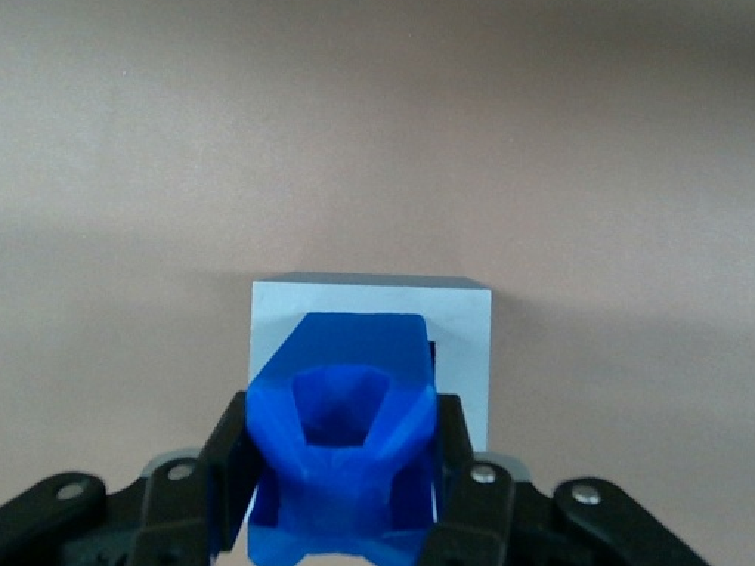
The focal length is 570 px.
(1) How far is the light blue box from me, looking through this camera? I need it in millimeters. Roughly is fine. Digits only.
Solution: 216
